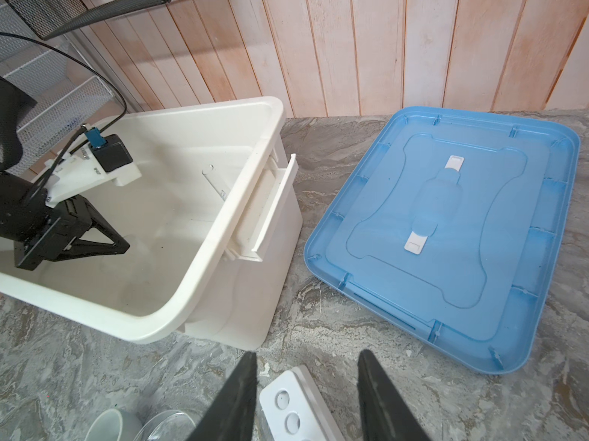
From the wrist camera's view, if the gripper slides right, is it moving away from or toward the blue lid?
toward

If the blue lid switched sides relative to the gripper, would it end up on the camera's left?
yes

